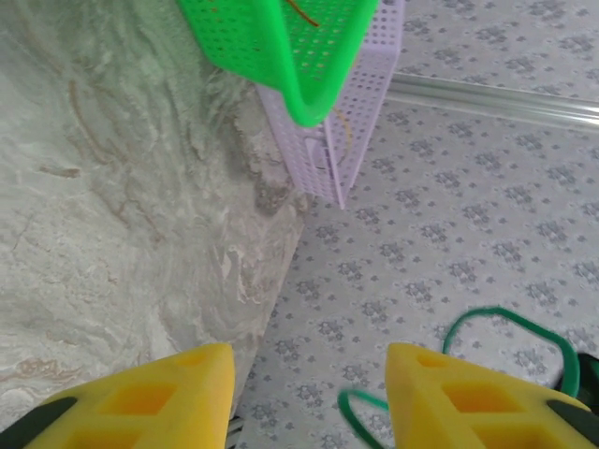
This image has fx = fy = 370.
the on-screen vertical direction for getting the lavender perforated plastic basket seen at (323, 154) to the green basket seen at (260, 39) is up
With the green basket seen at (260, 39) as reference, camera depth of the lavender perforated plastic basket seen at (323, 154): farther.
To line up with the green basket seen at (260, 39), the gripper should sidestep left.
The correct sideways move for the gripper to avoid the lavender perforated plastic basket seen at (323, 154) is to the left.
